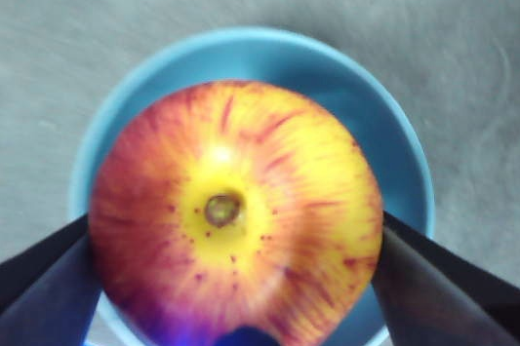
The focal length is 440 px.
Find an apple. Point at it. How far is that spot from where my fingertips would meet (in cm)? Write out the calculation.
Where the fingertips would meet: pixel (240, 215), depth: about 13.4 cm
Apple: pixel (236, 213), depth: about 9.0 cm
Ahead = object depth - fingertip depth = 9.0 - 13.4 = -4.4 cm
Right of the fingertips: about -0.1 cm
Down from the fingertips: about -0.9 cm
Total distance = sqrt(ahead^2 + right^2 + down^2) = sqrt((-4.4)^2 + (-0.1)^2 + (-0.9)^2) = 4.5 cm
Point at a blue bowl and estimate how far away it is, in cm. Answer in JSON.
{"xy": [290, 60], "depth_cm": 15.8}
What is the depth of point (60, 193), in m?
0.22
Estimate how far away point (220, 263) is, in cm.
8.8
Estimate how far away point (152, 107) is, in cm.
10.0
